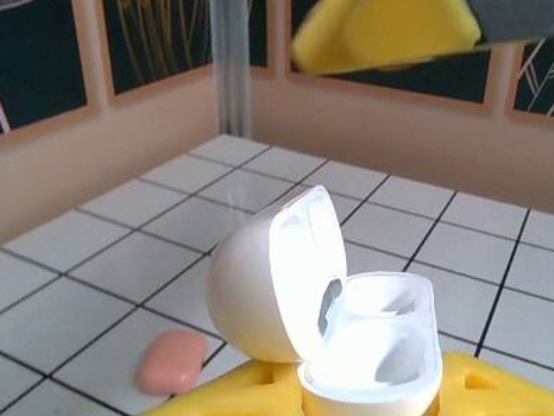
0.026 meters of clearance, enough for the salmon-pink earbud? No
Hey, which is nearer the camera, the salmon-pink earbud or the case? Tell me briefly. Should be the case.
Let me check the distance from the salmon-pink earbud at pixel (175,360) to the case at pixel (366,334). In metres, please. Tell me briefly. About 0.39 meters.
